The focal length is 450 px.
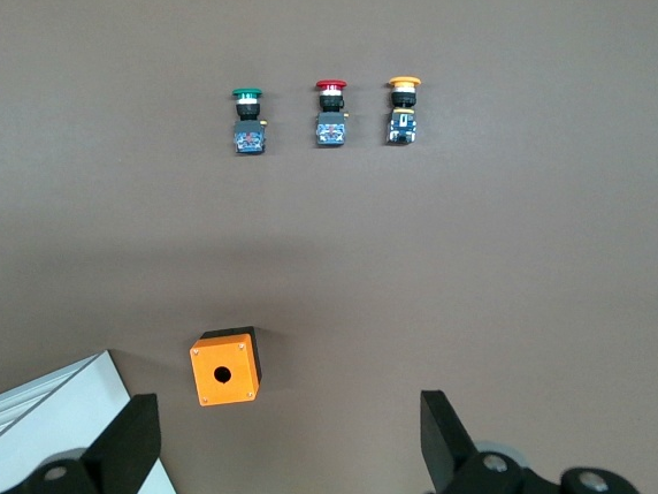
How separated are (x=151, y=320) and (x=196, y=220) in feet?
0.511

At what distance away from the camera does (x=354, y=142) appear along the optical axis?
576mm

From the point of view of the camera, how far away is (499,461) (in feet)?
0.345

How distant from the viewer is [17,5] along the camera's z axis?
0.549 m

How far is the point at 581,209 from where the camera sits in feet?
1.929

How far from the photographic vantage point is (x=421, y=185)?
58.5 centimetres

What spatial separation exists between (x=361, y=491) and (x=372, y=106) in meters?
0.543

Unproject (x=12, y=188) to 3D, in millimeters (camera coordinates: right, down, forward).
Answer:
(-429, -79, 586)

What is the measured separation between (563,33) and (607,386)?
18.72 inches

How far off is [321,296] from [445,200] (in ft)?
0.684

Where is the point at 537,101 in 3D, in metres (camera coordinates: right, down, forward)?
(0.266, -0.185, 0.567)

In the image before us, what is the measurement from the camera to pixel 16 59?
0.559 meters

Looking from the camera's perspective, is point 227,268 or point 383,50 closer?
point 383,50

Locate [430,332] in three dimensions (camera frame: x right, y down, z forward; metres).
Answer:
(0.139, 0.116, 0.615)

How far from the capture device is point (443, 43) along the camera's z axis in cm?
55.6

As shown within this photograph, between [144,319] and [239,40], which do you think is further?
[144,319]

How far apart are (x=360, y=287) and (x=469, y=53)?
1.086ft

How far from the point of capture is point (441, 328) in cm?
61.5

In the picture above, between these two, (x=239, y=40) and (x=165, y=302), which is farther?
(x=165, y=302)

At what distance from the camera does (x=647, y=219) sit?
0.589m

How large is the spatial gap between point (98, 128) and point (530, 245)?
0.593 metres
